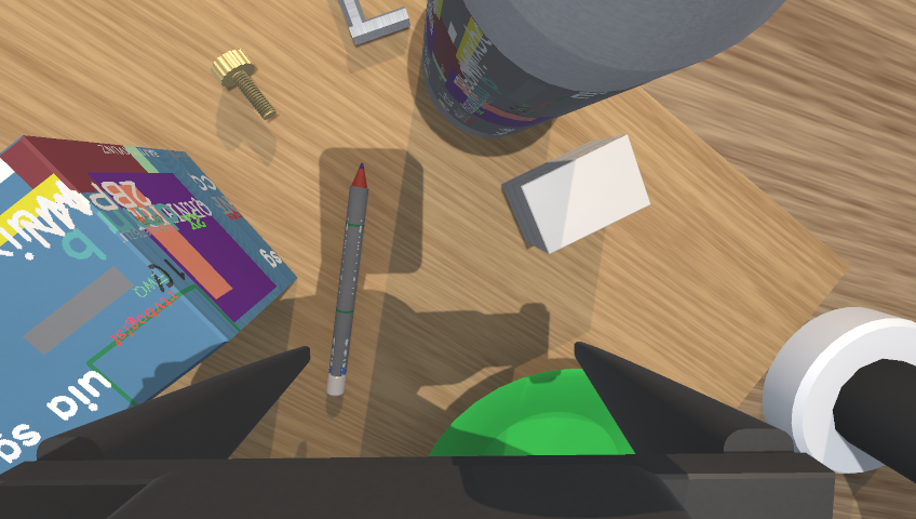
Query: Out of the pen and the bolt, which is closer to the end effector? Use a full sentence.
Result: Comparing the pen with the bolt, the fingertips are nearer to the pen.
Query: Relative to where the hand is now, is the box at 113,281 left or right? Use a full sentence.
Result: Relative to the gripper, the box at 113,281 is on the left.
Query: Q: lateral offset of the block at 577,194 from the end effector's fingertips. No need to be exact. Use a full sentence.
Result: The TCP must translate sideways to align with the block at 577,194, by 2 inches right.
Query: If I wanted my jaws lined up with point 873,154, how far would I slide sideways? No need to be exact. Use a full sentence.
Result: Lining my fingers up with point 873,154 takes a sideways move of 8 inches right.
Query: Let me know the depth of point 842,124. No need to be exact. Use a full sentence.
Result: Looking through the camera, point 842,124 is about 7 inches away.
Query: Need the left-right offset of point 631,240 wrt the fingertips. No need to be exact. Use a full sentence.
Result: Centering the tool tip on point 631,240 calls for a sideways translation of 4 inches right.
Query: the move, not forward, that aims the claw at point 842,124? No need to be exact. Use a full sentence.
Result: Pointing the fingers straight at point 842,124 calls for a shift of 8 inches right and 4 inches up.
